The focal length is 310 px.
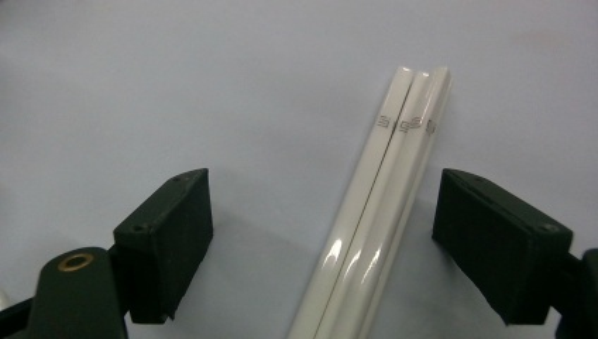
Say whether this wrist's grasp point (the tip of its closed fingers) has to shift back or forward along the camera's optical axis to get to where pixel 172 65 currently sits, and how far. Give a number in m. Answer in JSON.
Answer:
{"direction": "forward", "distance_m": 0.027}

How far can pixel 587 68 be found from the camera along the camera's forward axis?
0.140m

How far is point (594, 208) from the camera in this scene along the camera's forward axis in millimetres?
108

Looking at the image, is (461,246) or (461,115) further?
(461,115)

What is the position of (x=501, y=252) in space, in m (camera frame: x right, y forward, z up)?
(0.044, 0.066, -0.018)

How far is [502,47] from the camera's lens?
14.6cm

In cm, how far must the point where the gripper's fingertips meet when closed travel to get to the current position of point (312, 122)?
2.8

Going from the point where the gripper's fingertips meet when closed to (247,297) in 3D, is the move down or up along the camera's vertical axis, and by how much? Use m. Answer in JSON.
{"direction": "down", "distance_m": 0.033}

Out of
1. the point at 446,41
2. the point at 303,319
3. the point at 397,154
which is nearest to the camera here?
the point at 303,319

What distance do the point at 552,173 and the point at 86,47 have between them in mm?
208

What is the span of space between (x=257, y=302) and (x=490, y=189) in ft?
0.235

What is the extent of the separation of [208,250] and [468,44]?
148mm

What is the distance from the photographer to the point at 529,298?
0.061m

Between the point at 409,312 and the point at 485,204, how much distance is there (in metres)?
0.042

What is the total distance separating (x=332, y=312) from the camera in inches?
3.38

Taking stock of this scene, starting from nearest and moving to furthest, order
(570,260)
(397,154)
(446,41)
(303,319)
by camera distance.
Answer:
1. (570,260)
2. (303,319)
3. (397,154)
4. (446,41)

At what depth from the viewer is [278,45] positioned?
0.145 m

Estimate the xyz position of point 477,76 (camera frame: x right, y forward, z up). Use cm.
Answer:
(8.0, 13.7, 4.1)

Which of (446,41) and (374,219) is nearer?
(374,219)

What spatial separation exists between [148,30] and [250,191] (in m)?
0.104

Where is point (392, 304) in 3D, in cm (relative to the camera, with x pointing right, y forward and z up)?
(2.9, 9.3, -4.1)

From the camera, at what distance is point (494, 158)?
0.384 ft

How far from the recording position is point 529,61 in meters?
0.141

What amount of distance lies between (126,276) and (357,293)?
5.9 cm

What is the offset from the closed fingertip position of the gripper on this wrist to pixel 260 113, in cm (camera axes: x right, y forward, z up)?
(-2.4, 1.4, 2.9)

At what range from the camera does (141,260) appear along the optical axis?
0.061 meters
